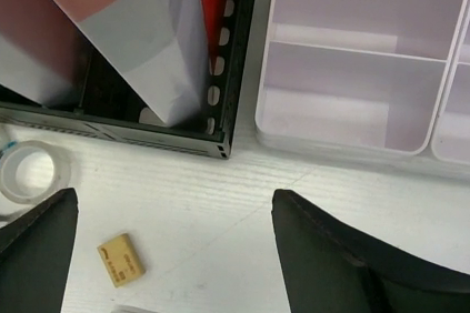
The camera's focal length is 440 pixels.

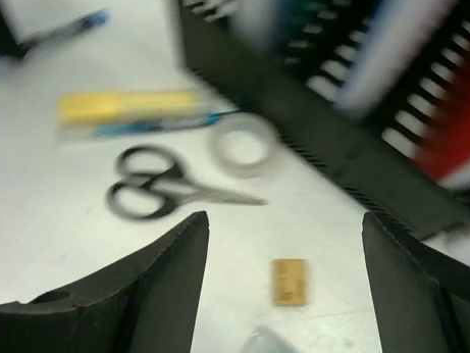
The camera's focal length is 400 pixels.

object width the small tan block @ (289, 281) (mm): 26
